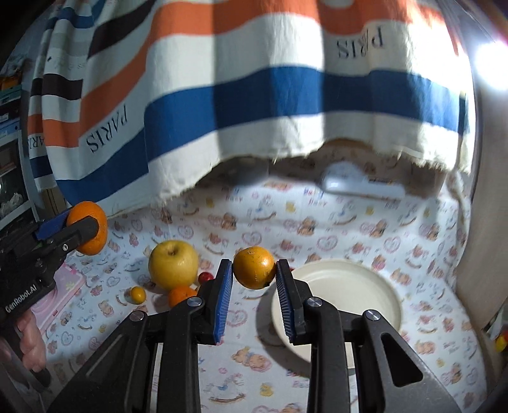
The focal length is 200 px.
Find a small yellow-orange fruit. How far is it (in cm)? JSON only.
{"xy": [254, 267], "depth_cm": 11.4}
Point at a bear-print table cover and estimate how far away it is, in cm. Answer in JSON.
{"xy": [349, 229], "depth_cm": 29.8}
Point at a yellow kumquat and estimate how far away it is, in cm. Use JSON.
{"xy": [138, 294], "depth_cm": 25.7}
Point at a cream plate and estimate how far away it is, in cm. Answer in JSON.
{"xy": [349, 286], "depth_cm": 27.4}
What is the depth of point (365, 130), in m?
0.248
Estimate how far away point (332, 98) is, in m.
0.240
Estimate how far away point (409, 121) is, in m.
0.161
